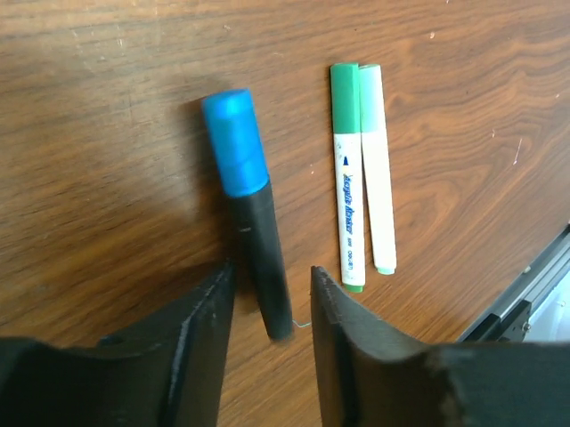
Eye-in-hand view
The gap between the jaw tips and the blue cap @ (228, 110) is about 7.2 cm.
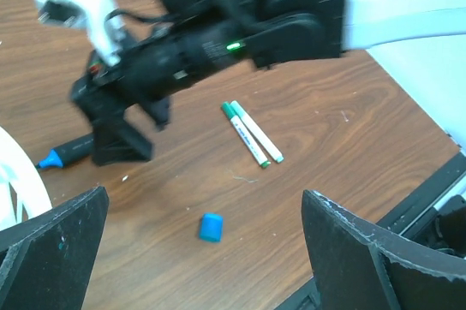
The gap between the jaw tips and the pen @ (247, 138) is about 37.0 cm.
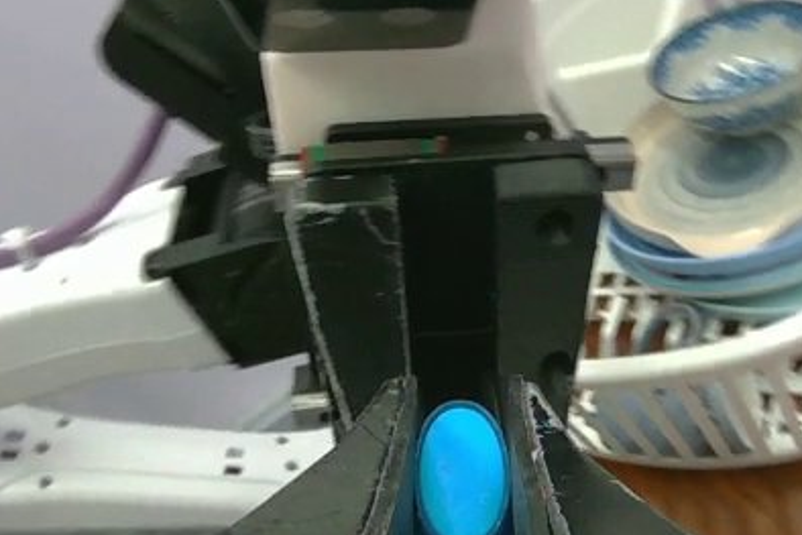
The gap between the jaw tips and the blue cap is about 3.7 cm.
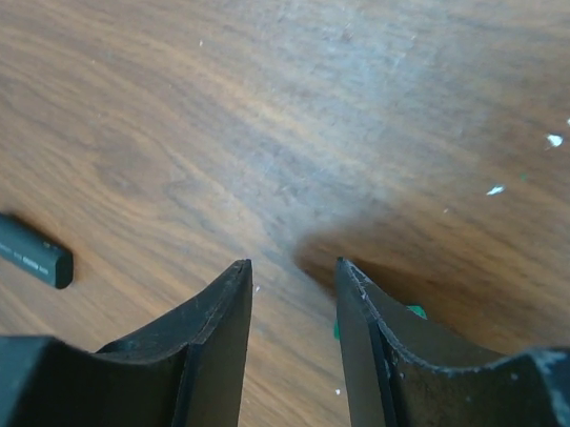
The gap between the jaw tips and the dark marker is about 20.0 cm.
